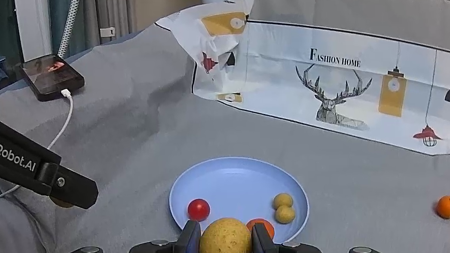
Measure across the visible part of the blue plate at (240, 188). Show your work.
Physical span ≈ 19.7 cm
Opposite edges: (172, 186), (309, 208)
Apparent span = √((309 − 172)² + (208 − 186)²) = 139 px
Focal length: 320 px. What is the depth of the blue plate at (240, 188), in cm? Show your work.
Depth = focal length × physical span / apparent span = 320 × 19.7 / 139 = 45.4 cm
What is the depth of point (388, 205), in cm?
46.4
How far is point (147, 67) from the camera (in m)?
0.563
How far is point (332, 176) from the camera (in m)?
0.526
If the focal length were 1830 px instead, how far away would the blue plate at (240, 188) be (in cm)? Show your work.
Depth = focal length × physical span / apparent span = 1830 × 19.7 / 139 = 259.4 cm
